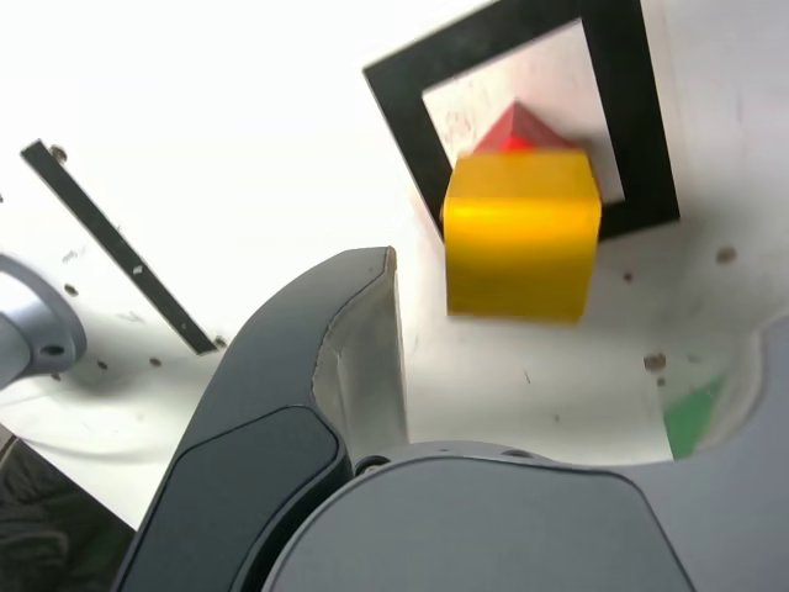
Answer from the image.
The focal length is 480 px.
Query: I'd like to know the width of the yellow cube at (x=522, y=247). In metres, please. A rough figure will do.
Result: Around 0.04 m across.
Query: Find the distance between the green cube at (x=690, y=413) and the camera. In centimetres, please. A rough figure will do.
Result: Looks like 25 cm.
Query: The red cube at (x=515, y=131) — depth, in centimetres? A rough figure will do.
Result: Somewhere near 16 cm.
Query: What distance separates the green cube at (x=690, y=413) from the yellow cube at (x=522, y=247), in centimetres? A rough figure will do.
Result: roughly 19 cm
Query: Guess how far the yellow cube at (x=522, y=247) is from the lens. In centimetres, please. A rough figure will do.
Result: Roughly 13 cm from the viewpoint.
